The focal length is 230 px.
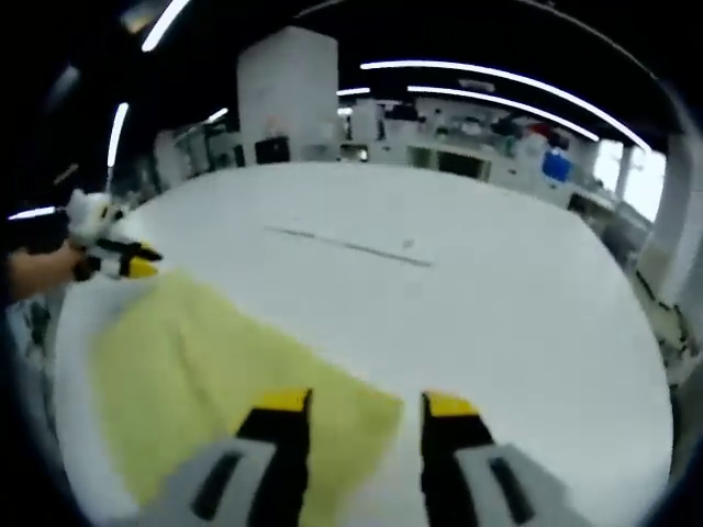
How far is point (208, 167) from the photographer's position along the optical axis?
3884 millimetres

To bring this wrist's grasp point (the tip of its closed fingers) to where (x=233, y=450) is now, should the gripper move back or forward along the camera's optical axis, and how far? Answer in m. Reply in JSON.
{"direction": "back", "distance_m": 0.075}

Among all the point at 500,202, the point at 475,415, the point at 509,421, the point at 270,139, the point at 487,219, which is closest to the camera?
the point at 475,415

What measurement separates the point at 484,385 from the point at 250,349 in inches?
7.71

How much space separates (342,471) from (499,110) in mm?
6468

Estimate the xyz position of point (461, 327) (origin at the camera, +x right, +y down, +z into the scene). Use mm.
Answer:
(94, 41, 198)

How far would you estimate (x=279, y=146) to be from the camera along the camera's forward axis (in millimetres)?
2055

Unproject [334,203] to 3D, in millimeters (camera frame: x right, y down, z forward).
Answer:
(-55, -167, 462)

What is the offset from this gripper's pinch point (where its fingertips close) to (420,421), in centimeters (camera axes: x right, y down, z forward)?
(2.9, 3.9, 0.6)

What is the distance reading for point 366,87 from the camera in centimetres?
380.8

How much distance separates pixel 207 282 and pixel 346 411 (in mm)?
248

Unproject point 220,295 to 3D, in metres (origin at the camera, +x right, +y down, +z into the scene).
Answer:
(-0.166, 0.015, 0.237)

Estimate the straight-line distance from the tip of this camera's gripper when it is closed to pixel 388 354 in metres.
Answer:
0.055

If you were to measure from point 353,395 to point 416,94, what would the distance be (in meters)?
6.000

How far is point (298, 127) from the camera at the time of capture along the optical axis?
216.2 cm

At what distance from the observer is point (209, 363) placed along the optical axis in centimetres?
16.3

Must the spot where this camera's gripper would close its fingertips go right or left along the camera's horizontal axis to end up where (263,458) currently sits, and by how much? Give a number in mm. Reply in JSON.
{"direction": "left", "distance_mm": 42}

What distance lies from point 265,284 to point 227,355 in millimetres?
103

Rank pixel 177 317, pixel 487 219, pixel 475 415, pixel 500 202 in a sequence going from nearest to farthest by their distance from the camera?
pixel 475 415 < pixel 177 317 < pixel 487 219 < pixel 500 202

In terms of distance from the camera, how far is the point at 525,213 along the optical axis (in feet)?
1.492

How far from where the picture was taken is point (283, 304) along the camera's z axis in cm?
22.9

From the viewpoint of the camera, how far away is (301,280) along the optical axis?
10.19 inches

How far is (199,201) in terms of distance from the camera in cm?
62.6

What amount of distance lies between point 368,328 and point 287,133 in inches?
108.37

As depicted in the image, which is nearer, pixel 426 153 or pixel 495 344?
pixel 495 344

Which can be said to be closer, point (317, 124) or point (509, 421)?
point (509, 421)

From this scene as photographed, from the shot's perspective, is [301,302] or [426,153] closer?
[301,302]
